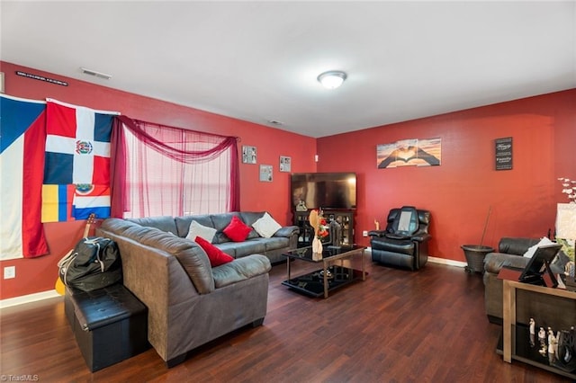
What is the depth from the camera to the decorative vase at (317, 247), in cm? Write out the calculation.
Edge pixels: (316, 236), (317, 260)
Actual span across the line of sight ≈ 34.0 cm
Apparent span = √((317 - 316)² + (260 - 236)²) = 24 px
Focal length ≈ 260 px
Distance = focal length · actual span / apparent span = 260 · 34.0 / 24 = 368.3 cm
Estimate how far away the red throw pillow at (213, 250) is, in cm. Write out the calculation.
Edge pixels: (195, 237), (232, 261)
Actual span across the line of sight ≈ 40.2 cm
Apparent span = √((232 - 195)² + (261 - 237)²) = 44 px
Distance = focal length · actual span / apparent span = 260 · 40.2 / 44 = 237.5 cm
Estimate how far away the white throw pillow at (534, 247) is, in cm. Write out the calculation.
Edge pixels: (522, 256), (550, 239)
Actual span across the line of sight ≈ 34.7 cm
Apparent span = √((550 - 522)² + (256 - 239)²) = 33 px
Distance = focal length · actual span / apparent span = 260 · 34.7 / 33 = 273.4 cm
